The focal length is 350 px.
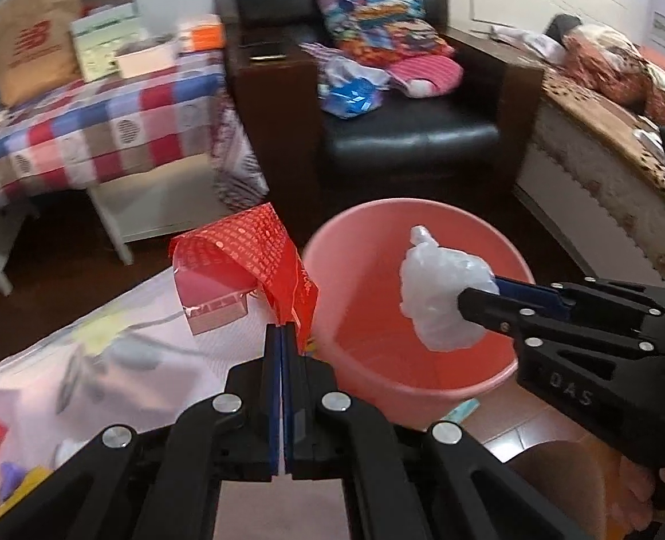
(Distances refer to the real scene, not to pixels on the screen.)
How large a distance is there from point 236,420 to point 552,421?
0.914m

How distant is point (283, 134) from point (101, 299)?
713 mm

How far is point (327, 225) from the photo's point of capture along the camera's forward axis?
34.4cm

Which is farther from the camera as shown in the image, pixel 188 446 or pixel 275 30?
pixel 275 30

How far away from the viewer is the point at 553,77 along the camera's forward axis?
913 millimetres

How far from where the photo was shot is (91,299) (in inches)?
34.69

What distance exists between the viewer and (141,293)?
30.6 cm

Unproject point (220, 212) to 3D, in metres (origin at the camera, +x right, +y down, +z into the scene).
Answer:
(-0.317, -0.163, 0.957)

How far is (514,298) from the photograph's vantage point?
0.178 meters

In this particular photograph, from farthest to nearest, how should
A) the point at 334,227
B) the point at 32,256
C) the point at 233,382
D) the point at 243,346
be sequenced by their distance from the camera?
the point at 32,256
the point at 334,227
the point at 243,346
the point at 233,382

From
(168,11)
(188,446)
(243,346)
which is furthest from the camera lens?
(168,11)

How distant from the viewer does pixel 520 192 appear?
3.789 feet

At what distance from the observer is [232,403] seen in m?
0.077

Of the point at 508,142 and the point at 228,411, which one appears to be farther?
the point at 508,142

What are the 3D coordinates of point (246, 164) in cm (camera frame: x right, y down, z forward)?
(-18.9, -23.7, 74.8)

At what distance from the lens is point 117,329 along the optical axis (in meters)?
0.276

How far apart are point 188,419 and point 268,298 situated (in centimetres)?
6.0

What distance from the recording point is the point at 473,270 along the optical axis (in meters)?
0.193

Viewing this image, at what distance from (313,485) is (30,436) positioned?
0.847 feet

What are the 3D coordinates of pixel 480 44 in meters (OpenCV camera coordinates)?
(0.521, -0.719, 0.917)

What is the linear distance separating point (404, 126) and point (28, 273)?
4.348 feet

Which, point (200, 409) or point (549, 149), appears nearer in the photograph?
point (200, 409)

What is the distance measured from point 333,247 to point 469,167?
0.766m
